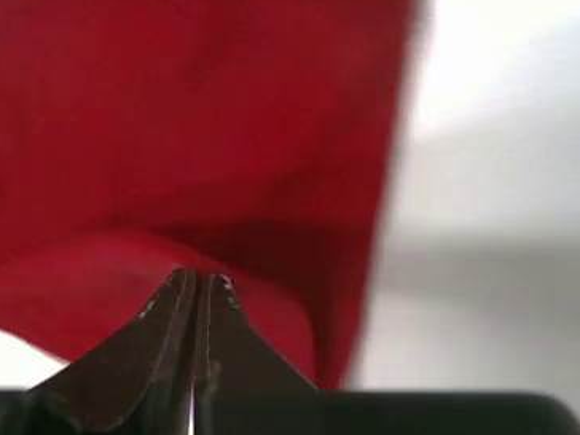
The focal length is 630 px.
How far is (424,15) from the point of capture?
0.629 ft

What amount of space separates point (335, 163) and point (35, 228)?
0.16 metres

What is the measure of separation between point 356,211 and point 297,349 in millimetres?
62

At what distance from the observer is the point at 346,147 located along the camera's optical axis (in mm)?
217

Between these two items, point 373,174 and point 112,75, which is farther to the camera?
point 112,75

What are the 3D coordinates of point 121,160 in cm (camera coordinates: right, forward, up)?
(-7.2, 26.1, 2.5)

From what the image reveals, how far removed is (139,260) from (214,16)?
0.346ft

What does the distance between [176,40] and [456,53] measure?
10.1cm

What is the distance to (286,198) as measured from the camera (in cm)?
23.5

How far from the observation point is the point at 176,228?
0.26 metres

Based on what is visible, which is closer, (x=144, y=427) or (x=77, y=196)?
(x=144, y=427)

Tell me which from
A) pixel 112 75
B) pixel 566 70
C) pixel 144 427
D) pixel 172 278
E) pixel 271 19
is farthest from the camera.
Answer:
pixel 112 75

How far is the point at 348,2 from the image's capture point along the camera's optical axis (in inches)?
7.85

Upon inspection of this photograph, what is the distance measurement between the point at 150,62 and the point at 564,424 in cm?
22.7

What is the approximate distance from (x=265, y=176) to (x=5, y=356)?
0.715 feet

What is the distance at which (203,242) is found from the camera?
25.7 centimetres

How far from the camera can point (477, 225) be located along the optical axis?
0.683 feet

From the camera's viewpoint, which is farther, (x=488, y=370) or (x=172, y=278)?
(x=488, y=370)

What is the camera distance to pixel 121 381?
0.08 meters

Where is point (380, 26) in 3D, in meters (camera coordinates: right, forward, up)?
(0.028, 0.198, 0.059)

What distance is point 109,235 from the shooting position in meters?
0.27

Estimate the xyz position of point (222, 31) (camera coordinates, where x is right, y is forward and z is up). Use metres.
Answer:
(-0.024, 0.221, 0.067)

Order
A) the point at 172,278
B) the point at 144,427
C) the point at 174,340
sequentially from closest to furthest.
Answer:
the point at 144,427 → the point at 174,340 → the point at 172,278
